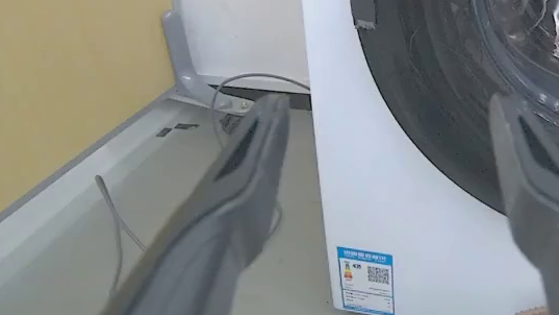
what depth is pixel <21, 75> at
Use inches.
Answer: 35.7 in
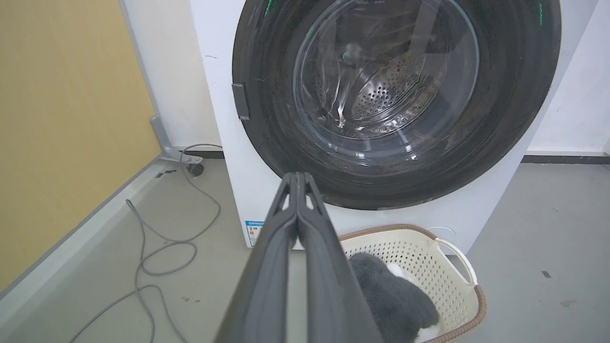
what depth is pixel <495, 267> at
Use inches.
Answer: 24.4 in
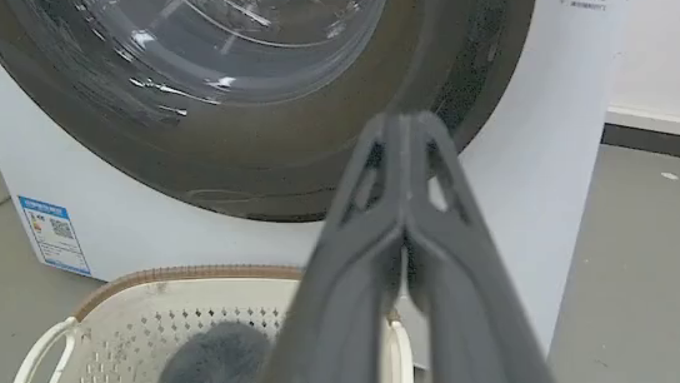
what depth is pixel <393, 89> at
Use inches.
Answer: 17.1 in
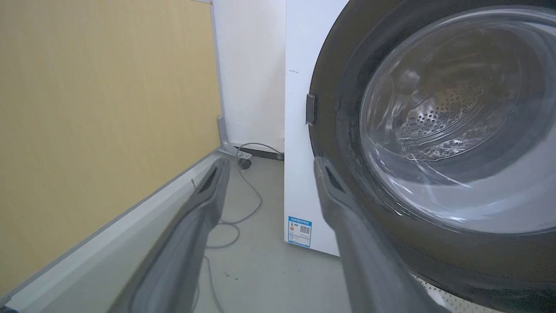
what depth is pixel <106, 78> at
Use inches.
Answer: 24.3 in
